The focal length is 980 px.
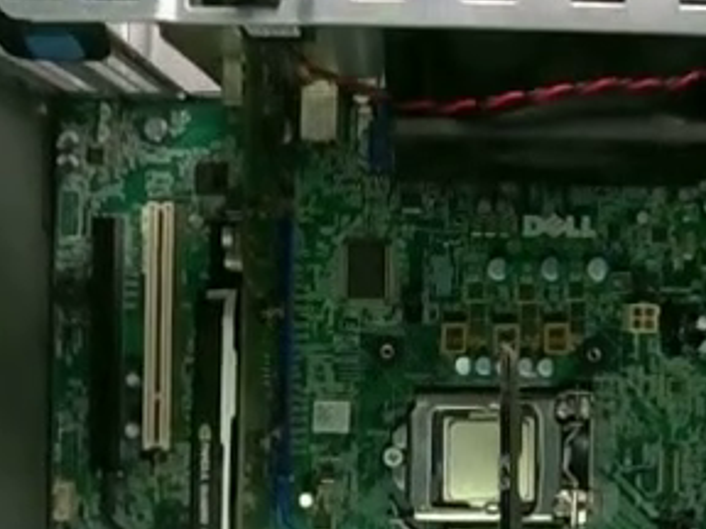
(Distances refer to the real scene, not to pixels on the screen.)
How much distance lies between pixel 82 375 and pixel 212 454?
0.307ft

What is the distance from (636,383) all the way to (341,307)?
4.34 inches

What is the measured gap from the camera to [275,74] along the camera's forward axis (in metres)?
0.315

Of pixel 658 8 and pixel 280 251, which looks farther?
pixel 280 251

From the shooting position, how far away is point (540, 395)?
1.124 feet

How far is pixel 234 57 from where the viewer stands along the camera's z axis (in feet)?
0.934

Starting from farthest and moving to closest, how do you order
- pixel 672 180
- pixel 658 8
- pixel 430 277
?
1. pixel 430 277
2. pixel 672 180
3. pixel 658 8

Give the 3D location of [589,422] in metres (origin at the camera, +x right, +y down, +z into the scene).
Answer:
(0.085, 0.057, 0.342)

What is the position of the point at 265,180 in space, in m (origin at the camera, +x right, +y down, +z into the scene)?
(-0.026, -0.026, 0.309)

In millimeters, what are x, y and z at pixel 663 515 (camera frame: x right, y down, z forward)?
(113, 92, 342)

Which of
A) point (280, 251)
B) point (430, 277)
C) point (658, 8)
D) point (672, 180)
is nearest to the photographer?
point (658, 8)

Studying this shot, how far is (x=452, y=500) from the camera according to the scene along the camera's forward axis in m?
0.343

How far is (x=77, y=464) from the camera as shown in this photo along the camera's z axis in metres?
0.356

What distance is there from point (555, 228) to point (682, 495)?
10.8cm

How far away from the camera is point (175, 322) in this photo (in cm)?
34.7

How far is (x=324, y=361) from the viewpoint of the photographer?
353 millimetres

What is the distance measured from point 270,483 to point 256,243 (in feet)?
0.279

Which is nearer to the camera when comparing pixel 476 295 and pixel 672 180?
pixel 672 180

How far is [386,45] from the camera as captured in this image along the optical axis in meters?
0.218

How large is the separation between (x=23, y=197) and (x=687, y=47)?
232 millimetres

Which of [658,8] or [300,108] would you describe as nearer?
[658,8]

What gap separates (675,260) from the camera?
344mm

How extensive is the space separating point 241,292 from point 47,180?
0.370 ft
